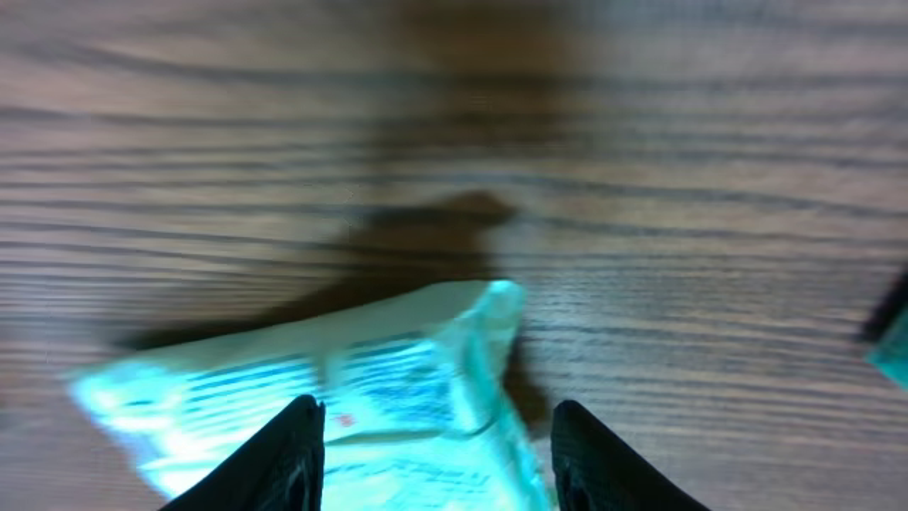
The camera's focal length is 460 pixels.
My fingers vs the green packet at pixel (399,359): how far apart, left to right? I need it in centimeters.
1.1 centimeters left
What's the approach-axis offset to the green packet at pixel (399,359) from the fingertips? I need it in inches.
About 0.3 inches
